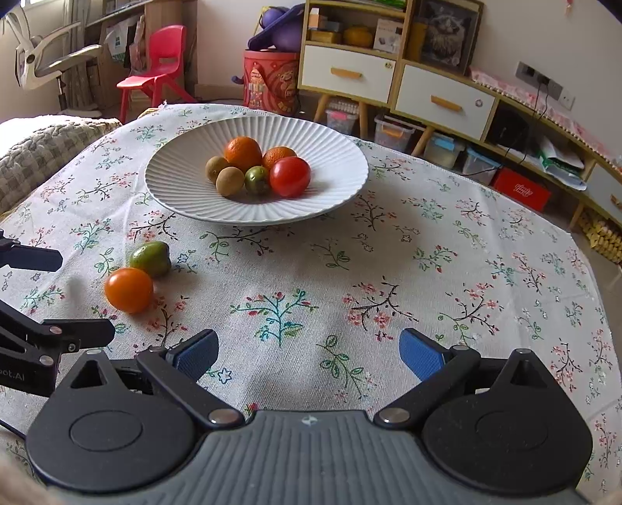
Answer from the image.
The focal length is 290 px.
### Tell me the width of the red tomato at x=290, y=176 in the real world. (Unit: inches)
Approx. 1.5 inches.

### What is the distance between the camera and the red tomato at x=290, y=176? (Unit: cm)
Approx. 23.5 centimetres.

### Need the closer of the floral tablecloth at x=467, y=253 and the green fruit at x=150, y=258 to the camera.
The green fruit.

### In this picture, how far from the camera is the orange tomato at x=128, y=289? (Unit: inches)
Approx. 6.3 inches.

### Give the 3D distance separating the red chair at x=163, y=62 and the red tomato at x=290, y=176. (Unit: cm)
Approx. 146.9 centimetres.

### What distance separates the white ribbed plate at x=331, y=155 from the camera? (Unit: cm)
Approx. 28.5 centimetres.

